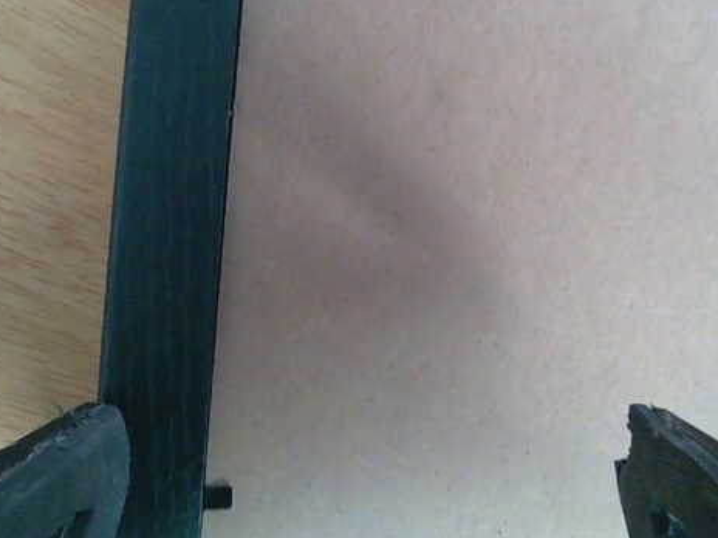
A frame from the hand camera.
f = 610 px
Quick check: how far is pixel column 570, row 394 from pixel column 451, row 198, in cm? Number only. 6.3
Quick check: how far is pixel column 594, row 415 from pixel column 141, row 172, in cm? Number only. 13.1
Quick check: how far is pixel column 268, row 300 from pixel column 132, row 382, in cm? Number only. 3.5
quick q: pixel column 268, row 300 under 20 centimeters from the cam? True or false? true
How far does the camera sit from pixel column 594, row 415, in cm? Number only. 16.5
